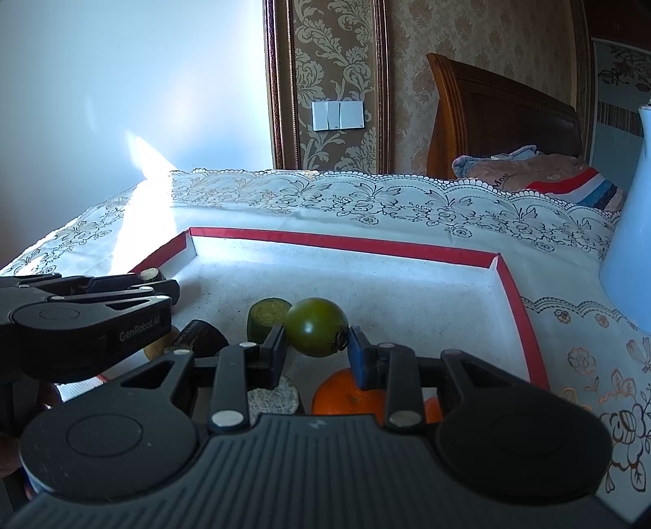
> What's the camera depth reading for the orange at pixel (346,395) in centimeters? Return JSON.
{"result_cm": 13.2}
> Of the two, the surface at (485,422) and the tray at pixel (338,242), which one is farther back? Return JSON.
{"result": "tray at pixel (338,242)"}
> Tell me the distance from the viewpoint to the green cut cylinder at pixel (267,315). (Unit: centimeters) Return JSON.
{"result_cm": 19.4}
